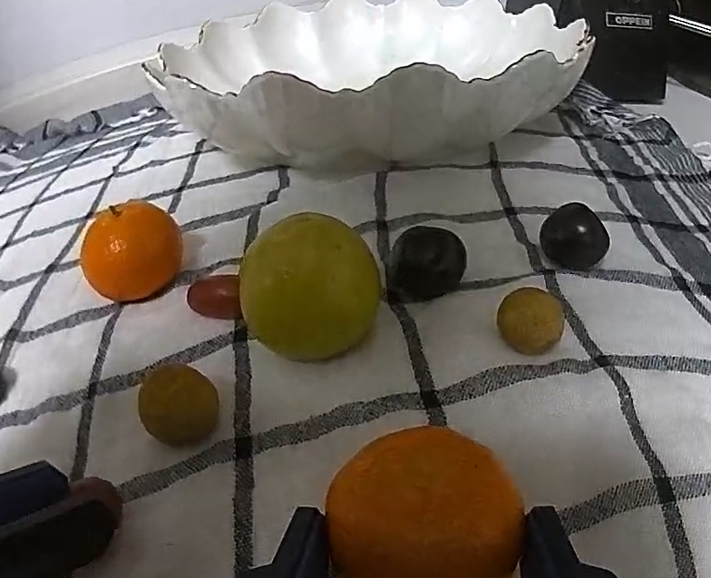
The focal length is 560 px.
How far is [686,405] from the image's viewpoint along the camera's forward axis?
0.502 feet

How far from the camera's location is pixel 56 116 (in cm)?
48.2

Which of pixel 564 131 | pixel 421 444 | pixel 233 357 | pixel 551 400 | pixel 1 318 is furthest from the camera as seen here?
pixel 564 131

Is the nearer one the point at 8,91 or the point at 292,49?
the point at 292,49

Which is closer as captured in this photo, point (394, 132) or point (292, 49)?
point (394, 132)

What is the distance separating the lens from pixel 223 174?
324 millimetres

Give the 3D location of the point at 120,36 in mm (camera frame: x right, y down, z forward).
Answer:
(-232, -249, 472)

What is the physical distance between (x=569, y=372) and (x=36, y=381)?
0.20 m

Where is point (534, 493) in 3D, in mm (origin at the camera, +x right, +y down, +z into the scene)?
(48, 54, 137)

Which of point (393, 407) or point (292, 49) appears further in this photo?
point (292, 49)

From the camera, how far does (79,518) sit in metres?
0.12

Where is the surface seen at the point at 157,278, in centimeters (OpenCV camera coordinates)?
(-8.3, -0.6, 22.5)

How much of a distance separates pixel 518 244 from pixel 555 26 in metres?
0.22

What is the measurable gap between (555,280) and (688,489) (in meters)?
0.10

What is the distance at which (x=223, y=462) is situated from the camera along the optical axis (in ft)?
0.52

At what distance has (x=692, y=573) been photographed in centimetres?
10.9

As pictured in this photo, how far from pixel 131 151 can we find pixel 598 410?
0.36 meters

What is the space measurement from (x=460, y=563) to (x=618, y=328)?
0.403ft

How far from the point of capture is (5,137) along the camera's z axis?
0.44m

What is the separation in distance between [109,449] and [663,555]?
17.0 centimetres

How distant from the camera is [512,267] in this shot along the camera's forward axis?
0.723 ft

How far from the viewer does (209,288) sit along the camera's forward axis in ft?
0.70

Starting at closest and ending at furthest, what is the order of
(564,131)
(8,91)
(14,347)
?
(14,347) < (564,131) < (8,91)
